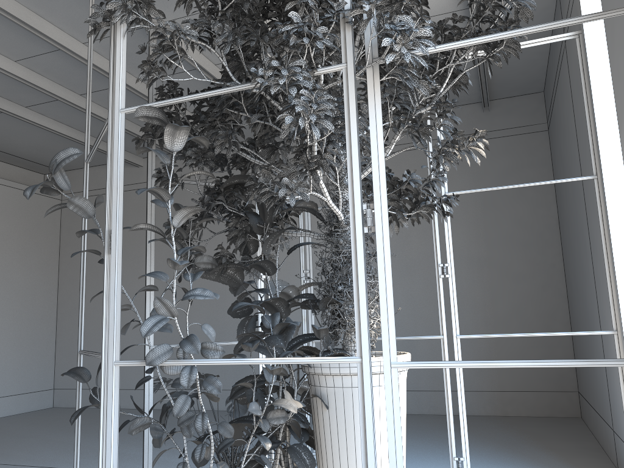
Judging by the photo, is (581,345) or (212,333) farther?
(581,345)

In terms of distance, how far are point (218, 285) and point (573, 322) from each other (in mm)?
5198

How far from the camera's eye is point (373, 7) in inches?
77.5

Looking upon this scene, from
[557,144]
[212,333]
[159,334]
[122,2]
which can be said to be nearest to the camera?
[212,333]

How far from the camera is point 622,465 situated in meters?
4.20

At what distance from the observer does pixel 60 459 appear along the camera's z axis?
5.56 metres

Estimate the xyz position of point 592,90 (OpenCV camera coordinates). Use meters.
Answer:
(2.06, -1.05, 3.96)

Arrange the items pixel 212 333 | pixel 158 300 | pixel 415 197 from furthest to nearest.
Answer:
pixel 415 197, pixel 212 333, pixel 158 300

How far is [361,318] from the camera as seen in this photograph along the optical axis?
1926 mm

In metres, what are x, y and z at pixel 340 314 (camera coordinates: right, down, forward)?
(0.15, 0.42, 2.78)

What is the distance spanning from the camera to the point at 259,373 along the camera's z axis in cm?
373

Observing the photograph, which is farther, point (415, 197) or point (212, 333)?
point (415, 197)

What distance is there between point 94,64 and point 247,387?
4.57m

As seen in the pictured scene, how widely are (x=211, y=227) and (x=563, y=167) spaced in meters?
5.39

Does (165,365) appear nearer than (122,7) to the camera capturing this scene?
Yes

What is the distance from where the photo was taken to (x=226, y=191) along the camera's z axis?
3237 mm

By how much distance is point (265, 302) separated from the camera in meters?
2.95

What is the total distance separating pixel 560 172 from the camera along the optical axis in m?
6.39

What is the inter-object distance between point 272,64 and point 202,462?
2096 mm

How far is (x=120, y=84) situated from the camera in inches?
97.5

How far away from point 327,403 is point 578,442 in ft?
13.2

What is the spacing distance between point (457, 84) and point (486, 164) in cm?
500

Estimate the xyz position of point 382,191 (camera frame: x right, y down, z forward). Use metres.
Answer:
(0.26, -0.16, 1.98)
